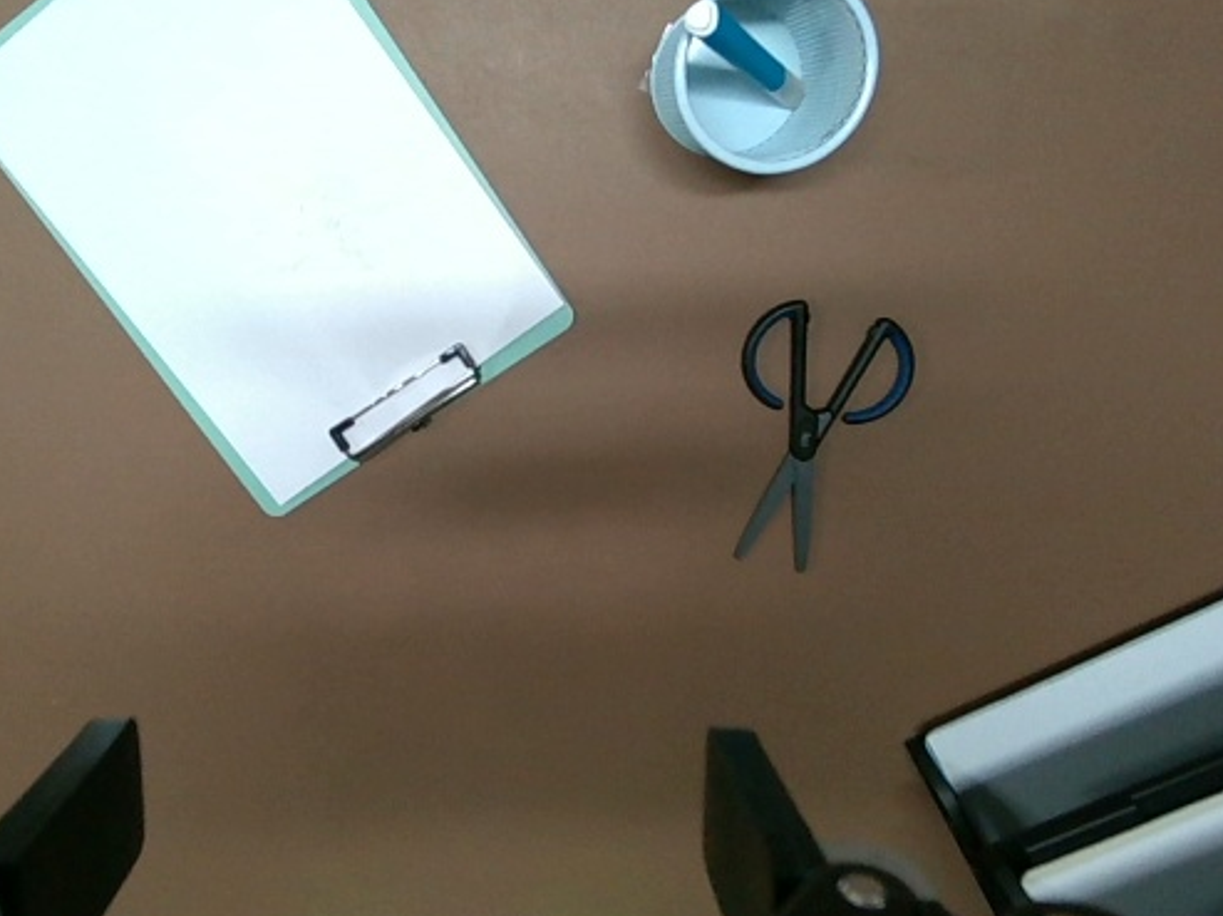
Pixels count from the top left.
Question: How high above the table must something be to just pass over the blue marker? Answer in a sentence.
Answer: The top of the blue marker is 4.7 inches above the table.

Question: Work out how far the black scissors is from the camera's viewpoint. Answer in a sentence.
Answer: From where the picture was taken, the black scissors is about 21.9 inches away.

